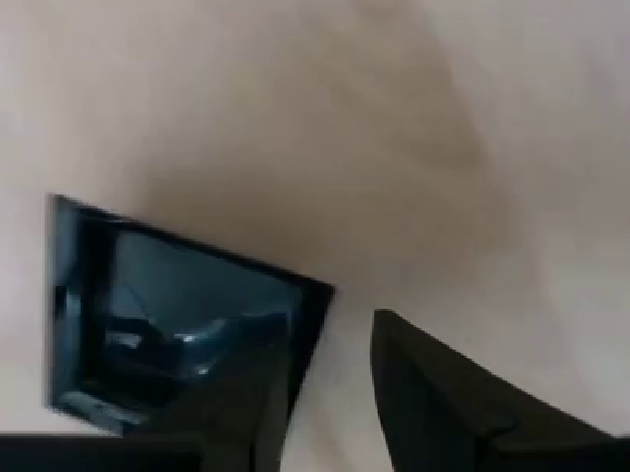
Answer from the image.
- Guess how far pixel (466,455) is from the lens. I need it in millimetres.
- about 64 millimetres
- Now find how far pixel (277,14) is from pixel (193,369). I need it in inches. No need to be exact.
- about 3 inches
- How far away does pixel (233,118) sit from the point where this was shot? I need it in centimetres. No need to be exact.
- about 10 centimetres
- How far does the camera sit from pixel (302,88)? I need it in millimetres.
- about 99 millimetres
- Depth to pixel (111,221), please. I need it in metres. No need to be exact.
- about 0.12 metres
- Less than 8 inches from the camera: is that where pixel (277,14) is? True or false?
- true
